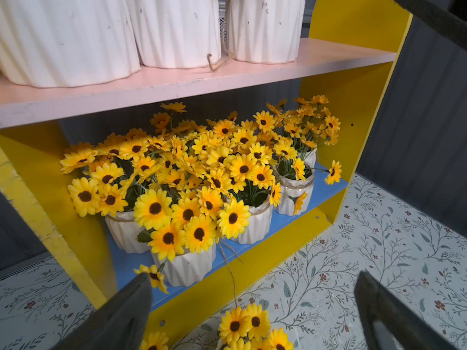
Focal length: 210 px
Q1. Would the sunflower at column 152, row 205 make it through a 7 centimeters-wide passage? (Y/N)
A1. Y

